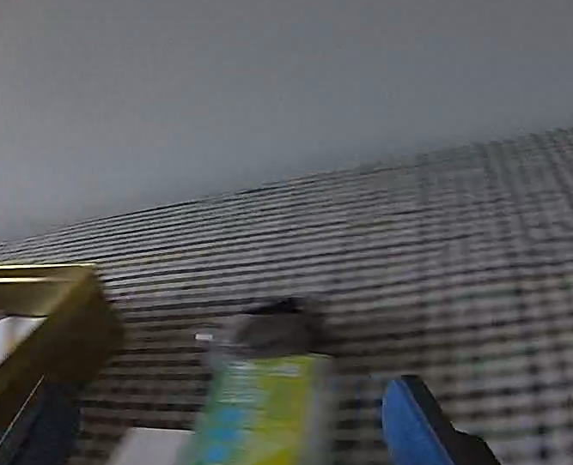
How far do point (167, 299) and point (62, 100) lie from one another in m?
0.307

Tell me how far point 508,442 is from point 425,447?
118 millimetres

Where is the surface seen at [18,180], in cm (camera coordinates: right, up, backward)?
(-33.0, 6.6, -59.0)

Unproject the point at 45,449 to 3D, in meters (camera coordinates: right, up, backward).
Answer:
(-0.046, -0.042, -0.088)

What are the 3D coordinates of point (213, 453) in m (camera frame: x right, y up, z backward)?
(-0.026, -0.084, -0.186)

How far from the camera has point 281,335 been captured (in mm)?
238

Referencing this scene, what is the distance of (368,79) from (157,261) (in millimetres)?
251

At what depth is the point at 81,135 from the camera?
1.797ft

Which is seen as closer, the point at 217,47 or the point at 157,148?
the point at 217,47

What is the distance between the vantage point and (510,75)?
0.444 m

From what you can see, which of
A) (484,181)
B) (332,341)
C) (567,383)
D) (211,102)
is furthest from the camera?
(211,102)

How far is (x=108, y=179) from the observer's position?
56.8 centimetres

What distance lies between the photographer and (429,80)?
0.461 m

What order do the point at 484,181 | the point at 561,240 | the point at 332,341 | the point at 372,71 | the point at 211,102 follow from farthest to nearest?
1. the point at 211,102
2. the point at 372,71
3. the point at 484,181
4. the point at 561,240
5. the point at 332,341

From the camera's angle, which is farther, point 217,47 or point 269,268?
point 217,47

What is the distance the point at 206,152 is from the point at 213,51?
10.5 centimetres

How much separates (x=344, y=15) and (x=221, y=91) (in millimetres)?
141

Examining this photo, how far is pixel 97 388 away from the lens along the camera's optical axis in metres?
0.281

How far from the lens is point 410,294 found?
0.291m

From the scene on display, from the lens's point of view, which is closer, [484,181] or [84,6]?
[484,181]

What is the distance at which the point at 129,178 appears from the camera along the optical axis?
1.851 ft

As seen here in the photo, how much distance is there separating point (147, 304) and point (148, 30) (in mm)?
283

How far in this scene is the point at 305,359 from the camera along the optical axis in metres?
0.223
